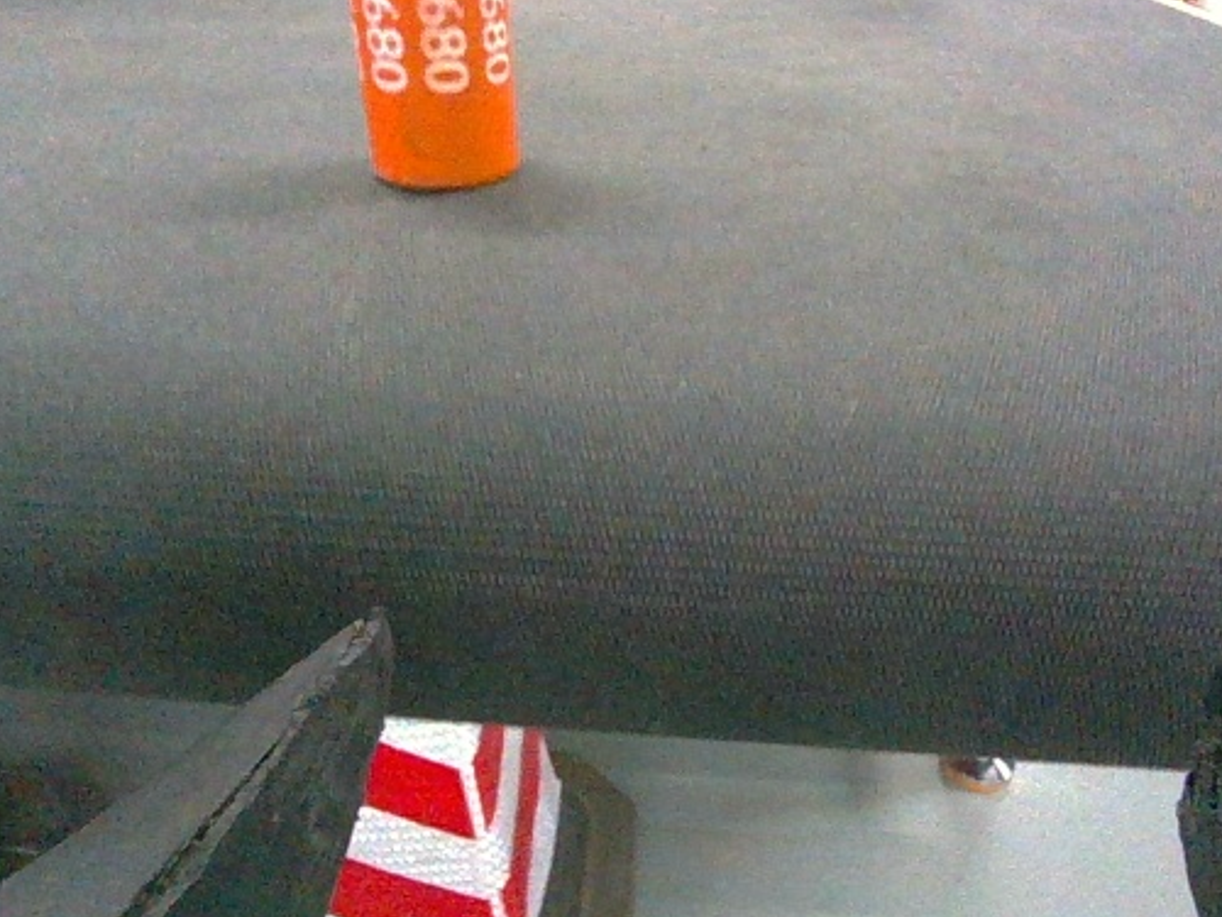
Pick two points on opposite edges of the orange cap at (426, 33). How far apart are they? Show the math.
Physical size ≈ 4.4 cm
Endpoints: (355, 39), (511, 26)
Size in the image = √((511 - 355)² + (39 - 26)²) = 157 px
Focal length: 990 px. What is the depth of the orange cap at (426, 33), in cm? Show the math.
Distance from the camera = focal length · physical size / size in the image = 990 · 4.4 / 157 = 27.7 cm
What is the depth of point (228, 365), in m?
0.208
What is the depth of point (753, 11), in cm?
65.7
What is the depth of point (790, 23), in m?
0.605
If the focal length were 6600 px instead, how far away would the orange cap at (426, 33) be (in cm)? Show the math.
Distance from the camera = focal length · physical size / size in the image = 6600 · 4.4 / 157 = 185.0 cm
